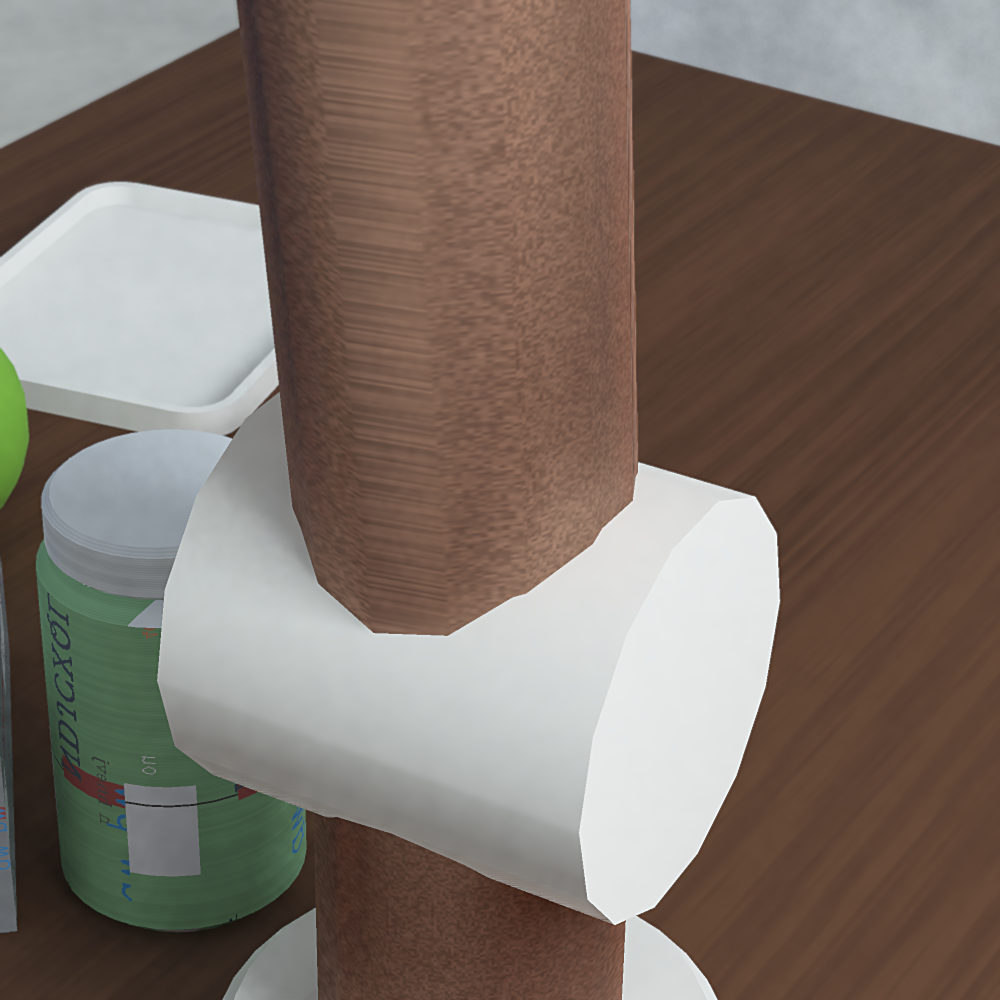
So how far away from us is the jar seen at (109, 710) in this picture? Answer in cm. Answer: about 68.9 cm
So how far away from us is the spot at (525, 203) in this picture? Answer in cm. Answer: about 49.3 cm
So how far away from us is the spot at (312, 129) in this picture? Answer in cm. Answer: about 48.9 cm
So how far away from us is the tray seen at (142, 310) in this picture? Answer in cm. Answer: about 101.9 cm
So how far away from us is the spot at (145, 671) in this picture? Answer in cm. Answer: about 68.0 cm
